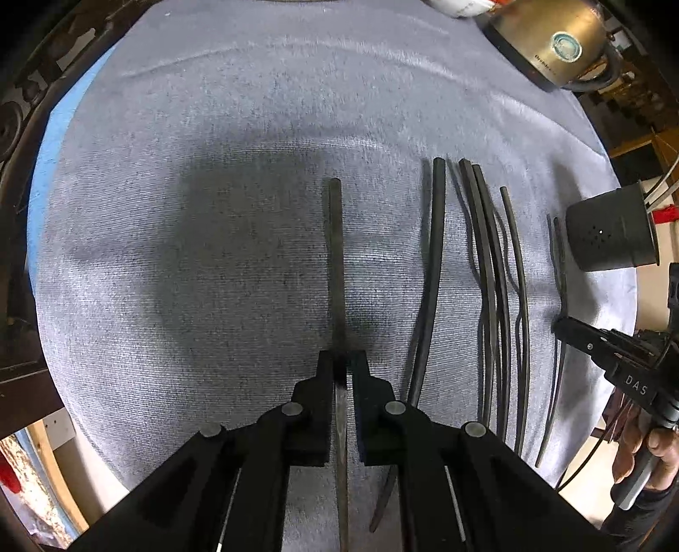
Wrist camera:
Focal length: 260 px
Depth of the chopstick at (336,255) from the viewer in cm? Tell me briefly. The camera is 14 cm from the chopstick at (336,255).
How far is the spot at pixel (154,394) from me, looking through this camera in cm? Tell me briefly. The depth is 11 cm.
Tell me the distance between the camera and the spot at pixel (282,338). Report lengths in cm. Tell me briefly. 13 cm or so.
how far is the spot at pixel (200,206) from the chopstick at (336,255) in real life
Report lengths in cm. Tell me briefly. Straight line: 8 cm.
